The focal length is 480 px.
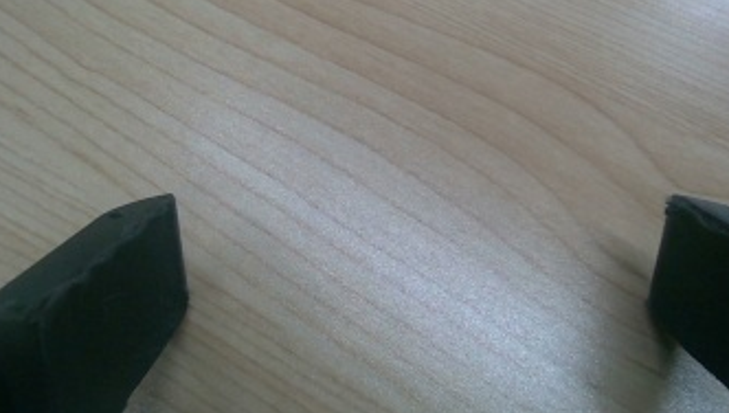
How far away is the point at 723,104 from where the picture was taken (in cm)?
11.4

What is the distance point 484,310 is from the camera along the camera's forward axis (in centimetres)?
9.5

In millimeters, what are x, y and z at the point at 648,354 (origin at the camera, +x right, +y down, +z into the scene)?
(55, 29, 92)

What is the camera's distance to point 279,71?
4.74 inches

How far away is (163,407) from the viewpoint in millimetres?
90

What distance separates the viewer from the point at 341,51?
0.123 meters

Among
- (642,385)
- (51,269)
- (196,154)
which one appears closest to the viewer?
(51,269)

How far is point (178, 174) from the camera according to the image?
10.9 cm

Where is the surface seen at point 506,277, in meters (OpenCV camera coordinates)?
(0.029, 0.015, 0.098)

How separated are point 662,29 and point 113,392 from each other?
0.484ft

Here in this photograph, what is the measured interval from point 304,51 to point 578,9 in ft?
0.250

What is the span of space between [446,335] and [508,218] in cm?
2.9

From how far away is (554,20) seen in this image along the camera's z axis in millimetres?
126

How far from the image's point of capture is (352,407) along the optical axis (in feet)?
0.292

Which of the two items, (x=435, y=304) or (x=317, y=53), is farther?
(x=317, y=53)

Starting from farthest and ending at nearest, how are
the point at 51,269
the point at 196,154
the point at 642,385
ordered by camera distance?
the point at 196,154
the point at 642,385
the point at 51,269

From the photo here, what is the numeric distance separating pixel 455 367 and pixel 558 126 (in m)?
0.061

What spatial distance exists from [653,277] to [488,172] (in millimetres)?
39

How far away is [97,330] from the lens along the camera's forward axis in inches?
2.48

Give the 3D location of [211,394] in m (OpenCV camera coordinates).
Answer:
(-0.028, 0.035, 0.090)

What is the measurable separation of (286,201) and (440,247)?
0.035 metres

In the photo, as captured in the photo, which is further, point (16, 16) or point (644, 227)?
point (16, 16)

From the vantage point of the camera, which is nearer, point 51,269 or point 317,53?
point 51,269
